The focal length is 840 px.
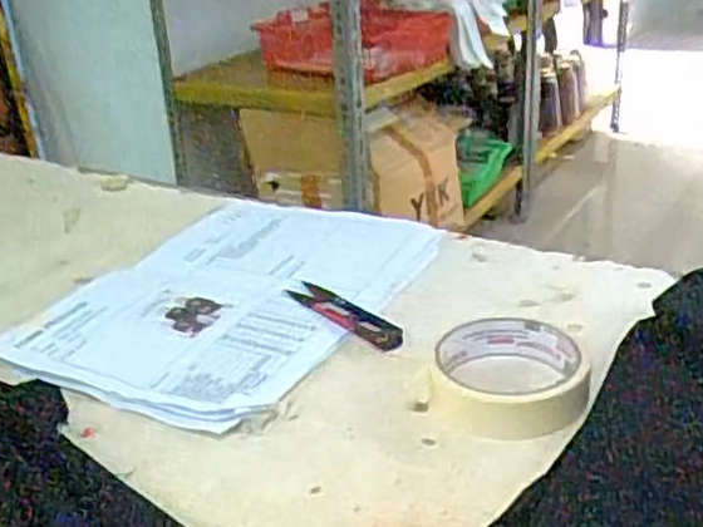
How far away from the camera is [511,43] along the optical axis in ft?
7.32

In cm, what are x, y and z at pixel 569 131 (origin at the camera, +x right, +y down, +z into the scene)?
(73.8, -44.9, 283.2)

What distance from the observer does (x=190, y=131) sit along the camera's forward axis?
185.7 cm

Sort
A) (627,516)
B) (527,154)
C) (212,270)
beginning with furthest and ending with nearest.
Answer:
1. (527,154)
2. (212,270)
3. (627,516)

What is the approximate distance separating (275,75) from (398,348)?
1.12m

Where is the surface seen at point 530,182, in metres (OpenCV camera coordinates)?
(0.551, -0.250, 2.578)

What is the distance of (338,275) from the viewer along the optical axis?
62.1cm

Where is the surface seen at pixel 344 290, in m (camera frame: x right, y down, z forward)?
(-0.005, 0.019, 0.607)

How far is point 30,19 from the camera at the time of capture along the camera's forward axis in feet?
6.63

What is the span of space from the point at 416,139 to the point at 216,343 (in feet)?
4.44

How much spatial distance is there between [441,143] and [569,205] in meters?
1.04

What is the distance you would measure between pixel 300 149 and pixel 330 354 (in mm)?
1220

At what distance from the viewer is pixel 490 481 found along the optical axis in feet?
1.35

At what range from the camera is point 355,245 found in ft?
2.14

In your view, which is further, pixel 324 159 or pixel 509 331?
pixel 324 159

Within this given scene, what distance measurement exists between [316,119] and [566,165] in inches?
59.06

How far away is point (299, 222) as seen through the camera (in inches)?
28.18

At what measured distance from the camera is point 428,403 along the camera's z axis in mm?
466

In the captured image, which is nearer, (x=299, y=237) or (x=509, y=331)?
(x=509, y=331)

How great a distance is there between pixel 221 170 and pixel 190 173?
0.11 meters

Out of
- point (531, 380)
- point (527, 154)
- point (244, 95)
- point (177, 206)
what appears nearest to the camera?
point (531, 380)

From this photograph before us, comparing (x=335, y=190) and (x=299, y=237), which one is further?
(x=335, y=190)

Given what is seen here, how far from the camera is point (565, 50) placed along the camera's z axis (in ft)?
8.81
